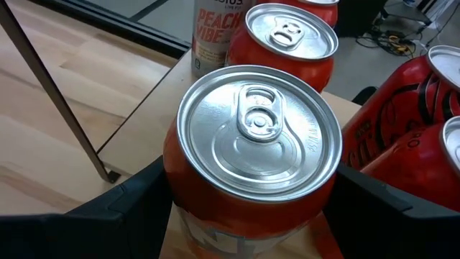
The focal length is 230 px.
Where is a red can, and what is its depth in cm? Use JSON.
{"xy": [251, 155], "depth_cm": 7.1}
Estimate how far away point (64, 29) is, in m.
0.349
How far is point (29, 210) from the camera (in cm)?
20.2
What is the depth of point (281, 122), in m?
0.077
